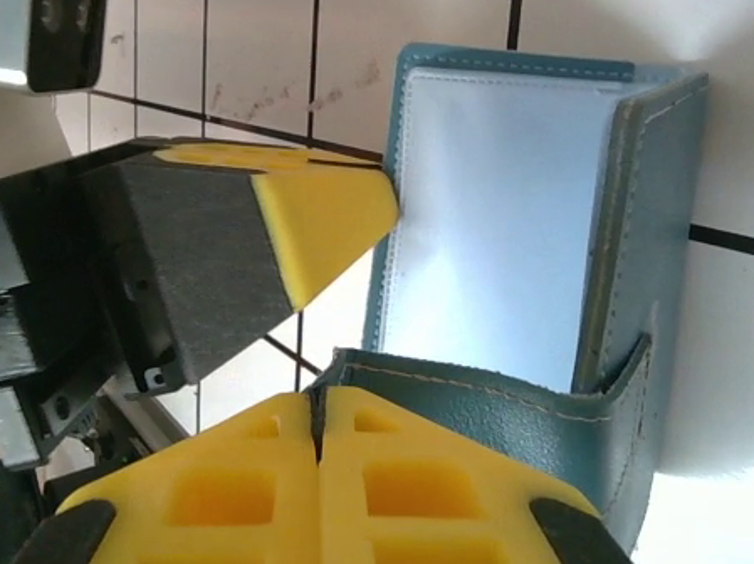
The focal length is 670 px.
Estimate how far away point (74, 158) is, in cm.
17.6
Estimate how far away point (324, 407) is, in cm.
8.3
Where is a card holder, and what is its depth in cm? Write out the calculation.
Pixel: (528, 286)
Edge pixels: (385, 241), (677, 314)
Span in the image = √((677 − 385)² + (314 − 241)²) = 301 px
Physical span ≈ 7.2 cm
Distance from the camera = focal length × physical span ÷ span in the image = 670 × 7.2 ÷ 301 = 16.0 cm
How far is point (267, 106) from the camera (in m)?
0.31
